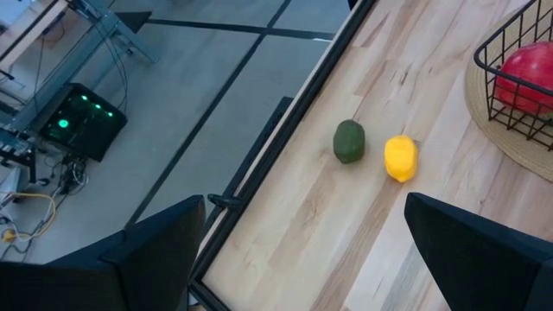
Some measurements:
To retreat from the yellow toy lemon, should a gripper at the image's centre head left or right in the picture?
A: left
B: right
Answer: A
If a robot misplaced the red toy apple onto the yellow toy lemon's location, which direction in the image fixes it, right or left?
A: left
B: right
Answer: B
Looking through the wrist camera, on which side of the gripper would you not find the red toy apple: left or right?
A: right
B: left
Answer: B
